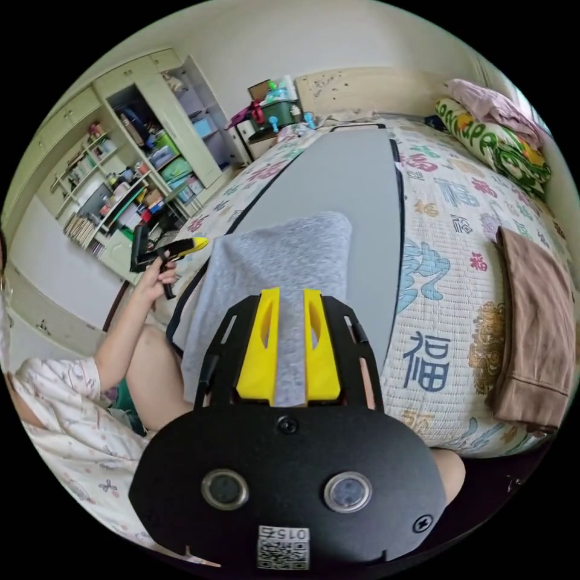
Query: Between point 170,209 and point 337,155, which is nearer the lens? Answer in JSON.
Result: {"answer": "point 337,155"}
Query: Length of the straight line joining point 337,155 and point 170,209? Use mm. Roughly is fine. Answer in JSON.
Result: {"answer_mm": 1997}
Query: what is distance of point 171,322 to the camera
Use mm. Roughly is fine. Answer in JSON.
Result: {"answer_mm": 354}
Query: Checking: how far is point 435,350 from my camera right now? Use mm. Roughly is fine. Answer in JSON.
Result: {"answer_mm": 179}
